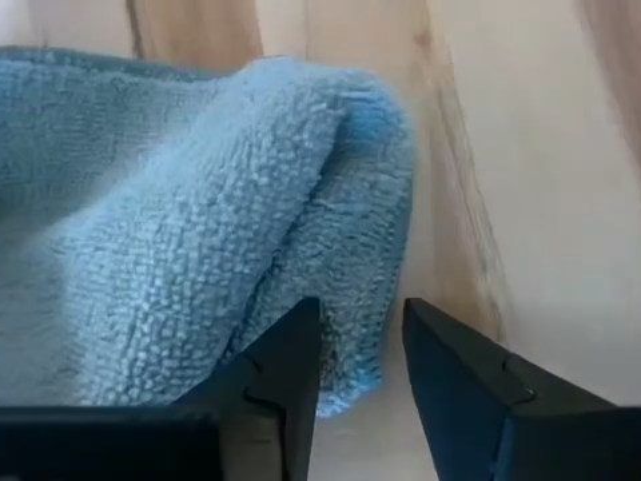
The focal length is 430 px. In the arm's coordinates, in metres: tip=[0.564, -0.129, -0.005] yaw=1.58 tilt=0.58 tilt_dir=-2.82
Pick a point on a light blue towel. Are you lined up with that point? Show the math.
Light blue towel: pixel (143, 199)
Going straight down, the gripper lands at: (368, 319)
Gap right in the image ≈ -0.053 m
Gap up in the image ≈ 0.029 m
Image right, in the arm's axes = (cos(yaw), sin(yaw)) = (cos(1.58), sin(1.58)) = (-0.009, 1.000)
Image up, in the arm's axes = (-sin(yaw), cos(yaw)) = (-1.000, -0.009)
Move = gap right * image right + gap up * image up = -0.053 * (-0.009, 1.000) + 0.029 * (-1.000, -0.009) = (-0.029, -0.053) m
Goal = tip + move = (0.564, -0.129) + (-0.029, -0.053) = (0.535, -0.182) m
Length of the move = sqrt((-0.029)^2 + (-0.053)^2) = 0.060 m
Lined up (within 0.02 m)? 0.060 >= 0.02, so no
